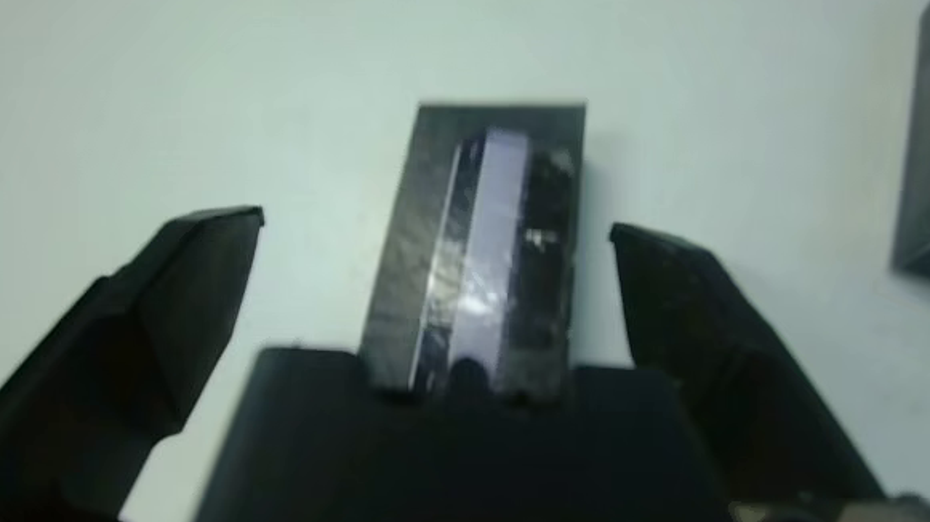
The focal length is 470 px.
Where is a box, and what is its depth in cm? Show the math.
Pixel: (474, 282)
Edge pixels: (386, 242), (573, 256)
Apparent size = √((573 - 386)² + (256 - 242)²) = 188 px
Real size ≈ 5.3 cm
Depth = focal length × real size / apparent size = 470 × 5.3 / 188 = 13.2 cm
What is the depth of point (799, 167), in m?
0.149
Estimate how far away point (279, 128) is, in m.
0.208
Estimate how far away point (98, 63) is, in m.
0.260
